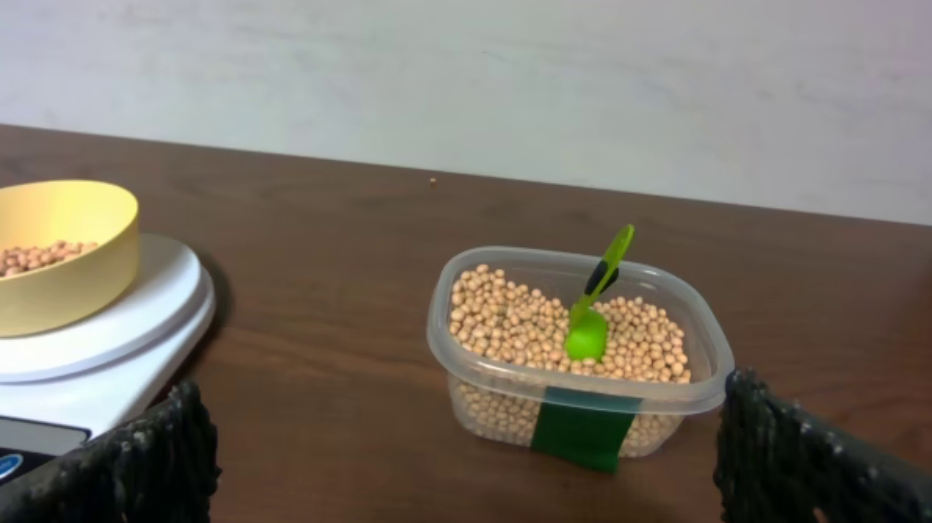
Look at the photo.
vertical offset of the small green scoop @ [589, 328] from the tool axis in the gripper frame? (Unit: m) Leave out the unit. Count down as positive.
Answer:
0.089
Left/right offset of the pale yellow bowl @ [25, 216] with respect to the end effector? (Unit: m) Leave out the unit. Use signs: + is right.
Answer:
-0.285
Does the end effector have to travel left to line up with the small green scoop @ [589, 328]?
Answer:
No.
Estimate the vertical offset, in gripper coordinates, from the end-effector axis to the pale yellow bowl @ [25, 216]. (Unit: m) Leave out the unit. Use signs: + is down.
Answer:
0.043
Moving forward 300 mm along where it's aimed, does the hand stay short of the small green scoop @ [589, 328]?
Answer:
No.
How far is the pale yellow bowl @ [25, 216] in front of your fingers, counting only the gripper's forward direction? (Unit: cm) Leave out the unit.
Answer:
23.7
